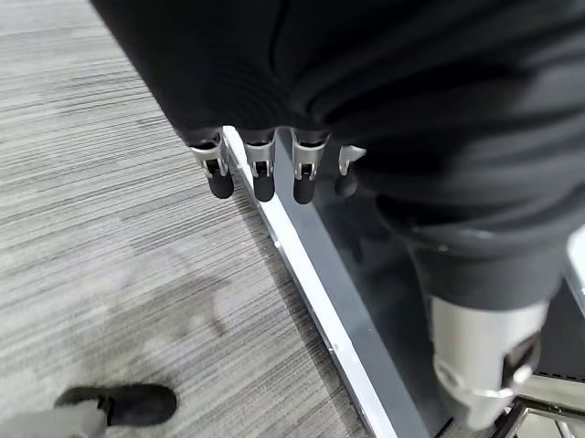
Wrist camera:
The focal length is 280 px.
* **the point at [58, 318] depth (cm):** 48.3
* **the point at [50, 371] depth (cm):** 46.4
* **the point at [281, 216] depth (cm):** 51.0
